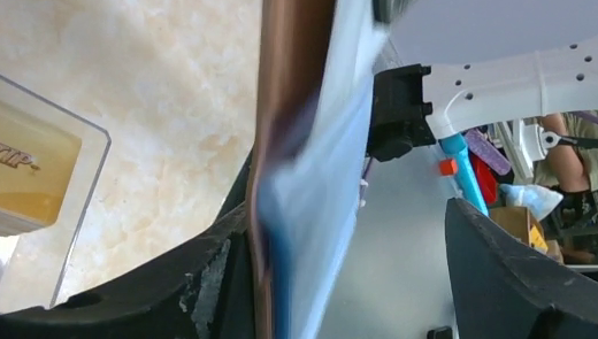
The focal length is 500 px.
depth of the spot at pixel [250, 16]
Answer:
Seen from the camera, the spot at pixel [250, 16] lies at a depth of 0.54 meters.
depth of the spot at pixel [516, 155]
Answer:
Seen from the camera, the spot at pixel [516, 155] lies at a depth of 1.43 meters.
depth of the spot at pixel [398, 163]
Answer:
Seen from the camera, the spot at pixel [398, 163] lies at a depth of 0.79 meters.
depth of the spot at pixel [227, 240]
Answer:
Seen from the camera, the spot at pixel [227, 240] lies at a depth of 0.11 meters.
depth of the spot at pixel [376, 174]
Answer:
Seen from the camera, the spot at pixel [376, 174] lies at a depth of 0.72 meters.
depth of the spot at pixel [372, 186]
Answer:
Seen from the camera, the spot at pixel [372, 186] lies at a depth of 0.70 meters.
